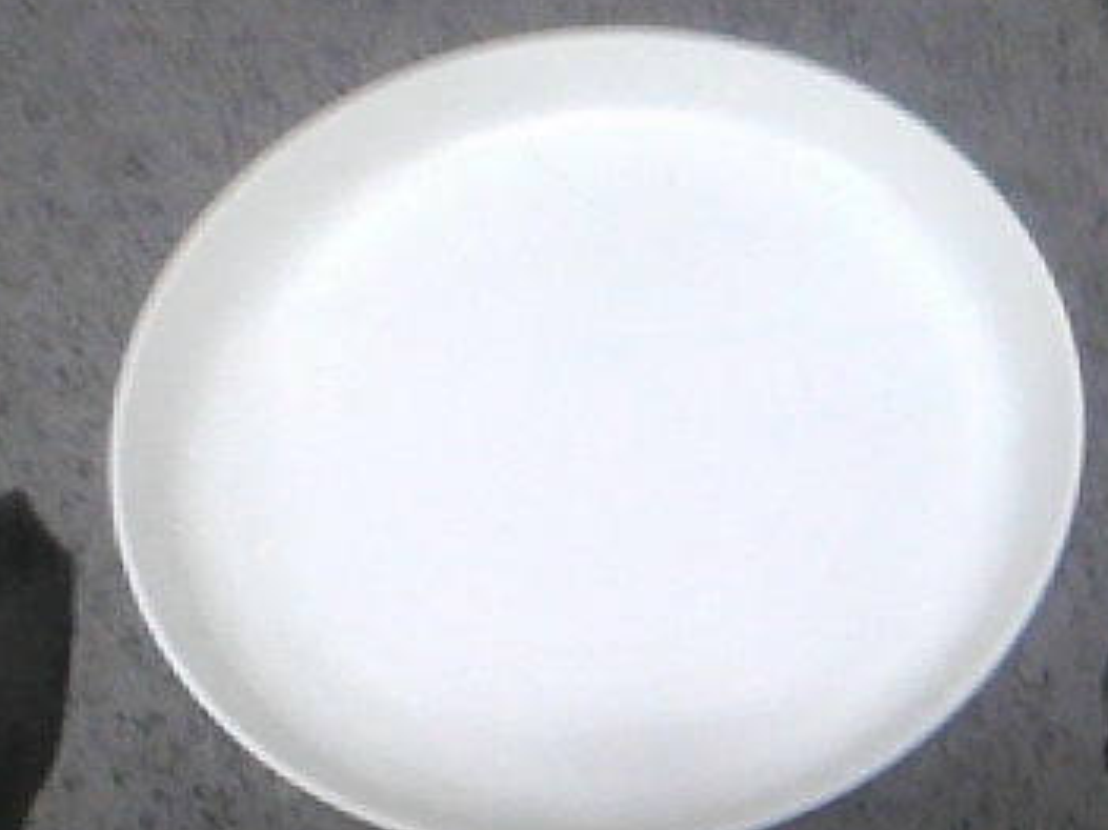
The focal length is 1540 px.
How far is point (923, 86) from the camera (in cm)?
37.1
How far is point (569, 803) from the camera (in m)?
0.266
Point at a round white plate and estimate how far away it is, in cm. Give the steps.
Position in the image: (598, 446)
Edge pixels: (115, 479), (1082, 410)
Size in the image = sqrt((1082 - 115)^2 + (479 - 410)^2) = 969 px
Real size: about 18.5 cm
Depth = focal length * real size / size in the image = 1540 * 18.5 / 969 = 29.4 cm
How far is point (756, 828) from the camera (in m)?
0.254
